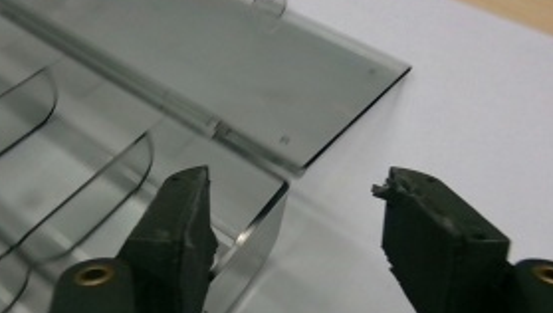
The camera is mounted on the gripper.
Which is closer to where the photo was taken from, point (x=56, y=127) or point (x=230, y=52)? Point (x=56, y=127) is the nearer one.
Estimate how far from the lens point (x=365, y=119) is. The camera is 21.0 centimetres from point (x=365, y=119).
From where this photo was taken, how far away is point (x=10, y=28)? About 17.6 centimetres from the camera.
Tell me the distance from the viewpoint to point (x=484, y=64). The camera is 24.2 centimetres from point (x=484, y=64).
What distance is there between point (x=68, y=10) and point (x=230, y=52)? Around 10.0 centimetres.
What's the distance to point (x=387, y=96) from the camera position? About 22.1 centimetres from the camera.
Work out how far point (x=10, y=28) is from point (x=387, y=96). Estimated: 17.3 centimetres.
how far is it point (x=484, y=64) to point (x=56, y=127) ~22.2 centimetres
